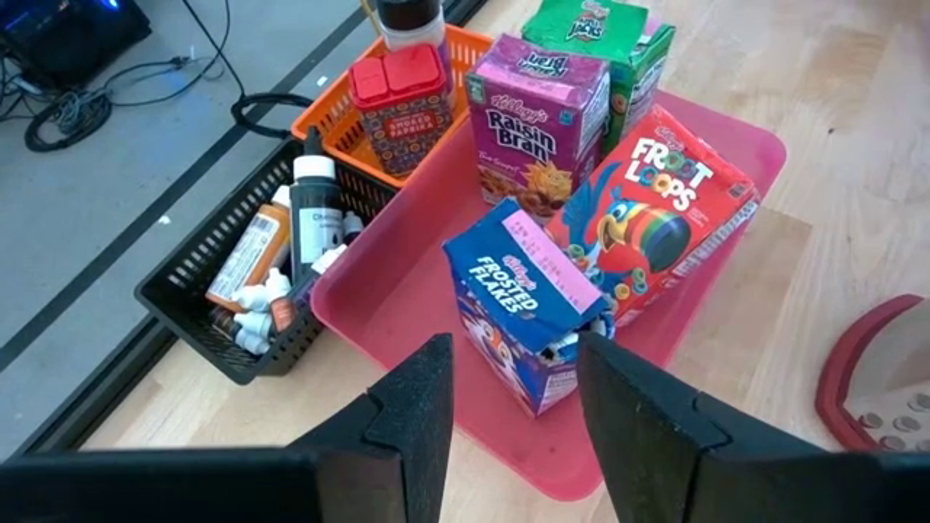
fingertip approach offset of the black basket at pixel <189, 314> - 18.8 cm
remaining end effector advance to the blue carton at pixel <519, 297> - 8.7 cm
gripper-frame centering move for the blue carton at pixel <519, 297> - 1.1 cm right and 2.5 cm down
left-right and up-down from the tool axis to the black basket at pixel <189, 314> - 19.9 cm left and 8.3 cm down
